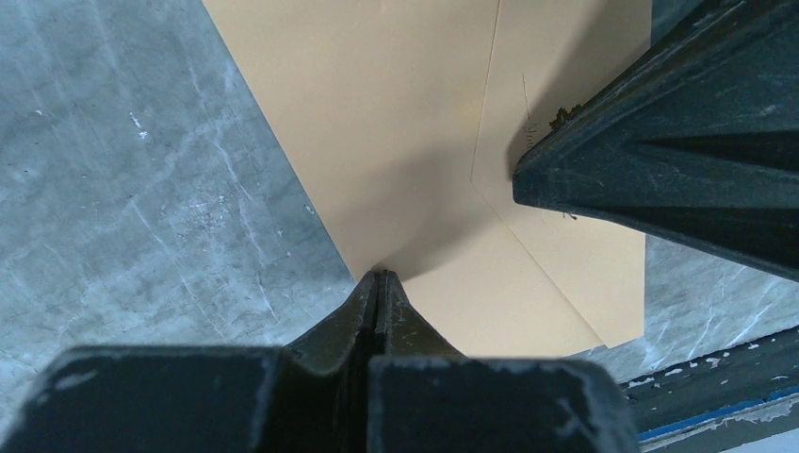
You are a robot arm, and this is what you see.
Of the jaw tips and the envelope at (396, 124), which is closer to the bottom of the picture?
The jaw tips are nearer the bottom of the picture than the envelope at (396, 124).
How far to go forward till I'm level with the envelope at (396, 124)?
The envelope at (396, 124): 0.018 m.
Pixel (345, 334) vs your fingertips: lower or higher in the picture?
In the picture, pixel (345, 334) appears lower than the fingertips.
